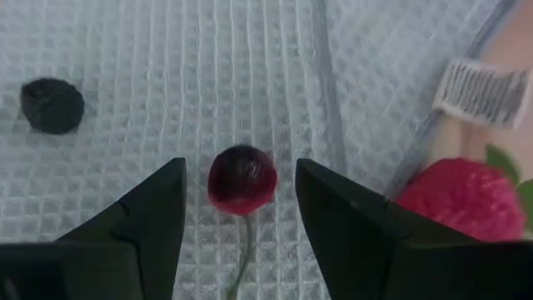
Held up as a printed transparency and seen from its printed side, which side of the dark red cherry @ (242,178) would the red strawberry @ (464,200) be on, left or right? -> right
From the camera's view, which side of the dark red cherry @ (242,178) should I push, left or right, to slide it toward the red strawberry @ (464,200)? -> left
